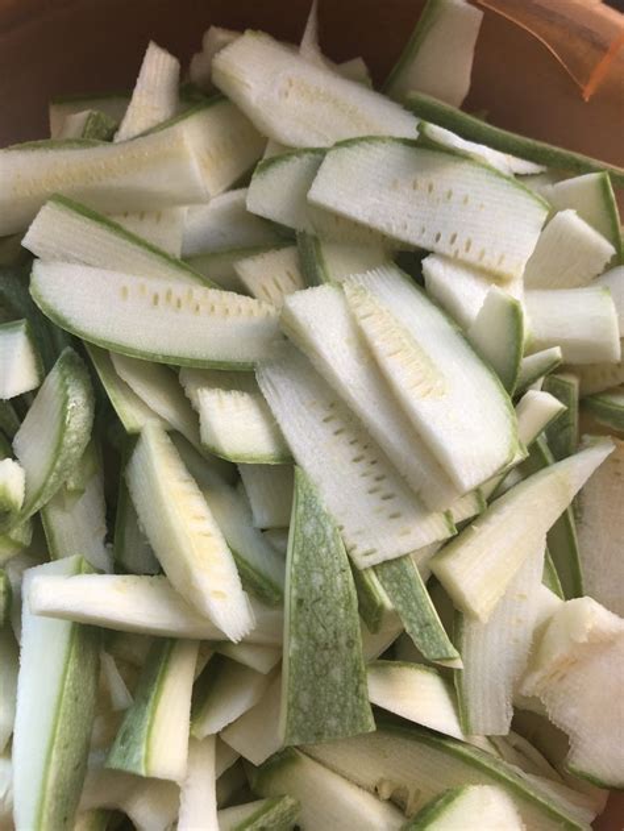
distance camera to the curved zucchini slice near (x=157, y=314): 377 millimetres
the sliced zucchini near (x=320, y=631) camera distance: 347 millimetres
depth of the surface at (x=560, y=551): 390 millimetres
the surface at (x=371, y=152) range from camera: 391 millimetres
depth reading for the surface at (x=471, y=397): 359 millimetres
the surface at (x=300, y=358) depth from viewpoint: 375 millimetres
distance from the curved zucchini slice near (x=157, y=314) to the sliced zucchini near (x=320, y=631): 97 millimetres
